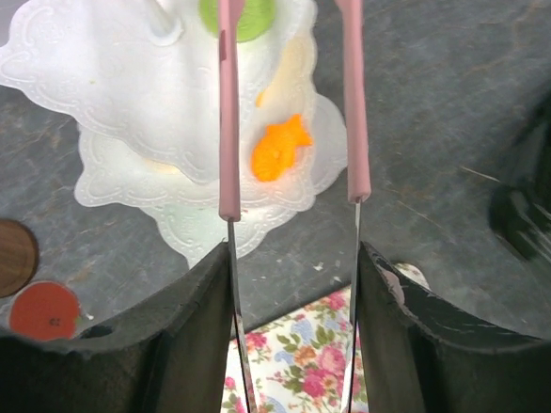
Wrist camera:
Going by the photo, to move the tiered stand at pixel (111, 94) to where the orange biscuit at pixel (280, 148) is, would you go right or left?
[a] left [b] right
b
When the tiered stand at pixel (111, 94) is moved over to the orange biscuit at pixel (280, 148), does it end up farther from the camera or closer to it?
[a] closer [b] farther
b
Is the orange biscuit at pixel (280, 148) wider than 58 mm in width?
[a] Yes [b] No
b
